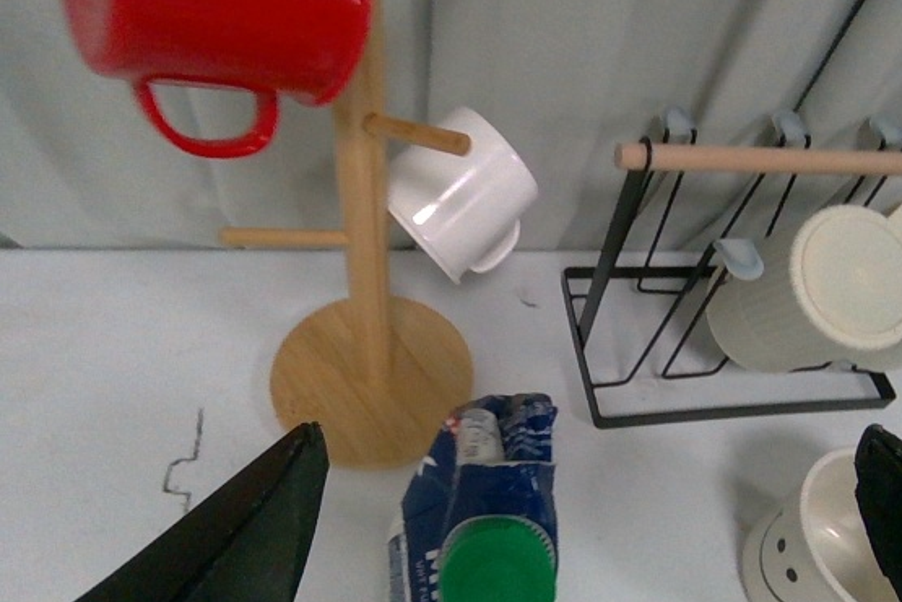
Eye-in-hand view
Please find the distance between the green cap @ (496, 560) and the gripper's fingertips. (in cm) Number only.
7.6

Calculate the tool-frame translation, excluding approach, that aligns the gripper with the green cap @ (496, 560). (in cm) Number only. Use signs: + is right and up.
(-1.5, -6.9)

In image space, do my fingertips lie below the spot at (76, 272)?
yes

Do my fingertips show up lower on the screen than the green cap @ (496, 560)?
no

